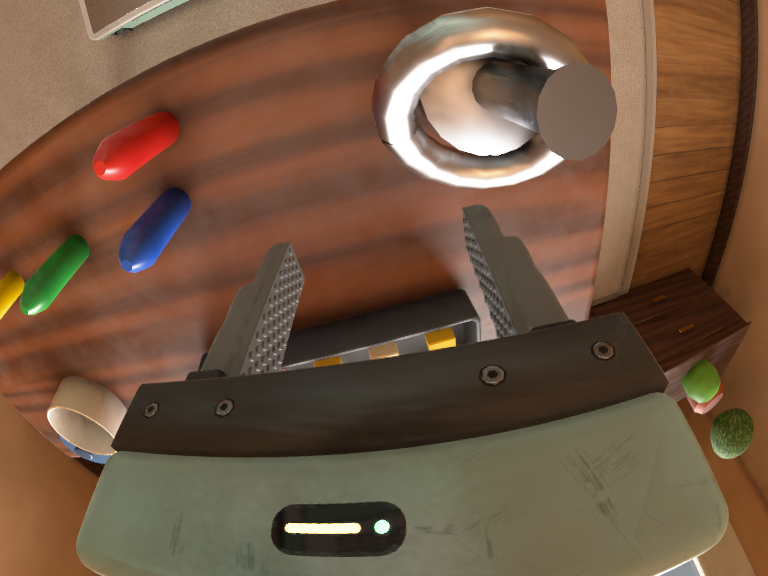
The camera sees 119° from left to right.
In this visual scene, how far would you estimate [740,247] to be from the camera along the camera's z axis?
4.175 ft

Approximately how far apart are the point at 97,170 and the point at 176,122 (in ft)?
0.30

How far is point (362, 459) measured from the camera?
5.1cm

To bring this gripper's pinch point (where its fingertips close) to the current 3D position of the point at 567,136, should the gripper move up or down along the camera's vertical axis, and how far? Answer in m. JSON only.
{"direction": "up", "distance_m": 0.031}

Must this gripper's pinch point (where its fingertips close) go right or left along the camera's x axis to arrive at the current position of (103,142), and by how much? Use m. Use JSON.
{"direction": "left", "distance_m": 0.151}

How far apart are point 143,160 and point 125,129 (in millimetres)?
23

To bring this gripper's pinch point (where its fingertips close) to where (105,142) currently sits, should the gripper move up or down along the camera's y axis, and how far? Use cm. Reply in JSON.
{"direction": "up", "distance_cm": 6.1}

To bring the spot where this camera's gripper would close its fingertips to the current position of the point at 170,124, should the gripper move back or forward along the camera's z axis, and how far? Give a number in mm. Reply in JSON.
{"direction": "forward", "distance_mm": 57}

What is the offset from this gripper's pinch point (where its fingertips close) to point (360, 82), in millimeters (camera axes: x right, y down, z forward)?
(-14, -125, 79)

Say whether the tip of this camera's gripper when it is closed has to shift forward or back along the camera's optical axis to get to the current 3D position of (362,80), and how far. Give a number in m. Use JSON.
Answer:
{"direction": "forward", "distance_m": 0.078}

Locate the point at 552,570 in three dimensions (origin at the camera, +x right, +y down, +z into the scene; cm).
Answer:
(2.0, 3.3, 3.1)

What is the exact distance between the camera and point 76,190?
0.751 feet

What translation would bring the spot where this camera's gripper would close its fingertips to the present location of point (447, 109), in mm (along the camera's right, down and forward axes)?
(32, -66, 6)

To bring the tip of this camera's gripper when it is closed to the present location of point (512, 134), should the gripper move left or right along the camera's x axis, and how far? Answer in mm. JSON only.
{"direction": "right", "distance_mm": 67}

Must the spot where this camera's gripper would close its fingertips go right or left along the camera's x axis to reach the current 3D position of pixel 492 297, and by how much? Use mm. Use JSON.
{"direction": "right", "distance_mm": 34}

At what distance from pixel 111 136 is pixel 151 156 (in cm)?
3.7

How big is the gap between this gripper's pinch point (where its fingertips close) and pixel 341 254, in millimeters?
162

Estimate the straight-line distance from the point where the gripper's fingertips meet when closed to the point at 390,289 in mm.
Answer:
189

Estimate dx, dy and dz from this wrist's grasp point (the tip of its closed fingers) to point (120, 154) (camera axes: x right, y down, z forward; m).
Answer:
(-0.139, -0.053, 0.002)

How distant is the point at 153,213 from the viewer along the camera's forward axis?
21.1 centimetres
